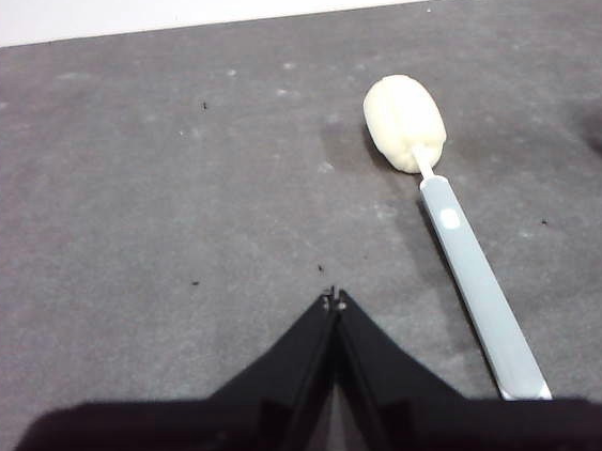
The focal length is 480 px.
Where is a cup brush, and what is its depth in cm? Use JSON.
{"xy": [405, 125], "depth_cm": 34.2}
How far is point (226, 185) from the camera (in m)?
0.36
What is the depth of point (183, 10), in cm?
66.2
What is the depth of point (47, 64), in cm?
57.9
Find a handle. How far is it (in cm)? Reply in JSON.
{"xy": [516, 373], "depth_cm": 21.2}
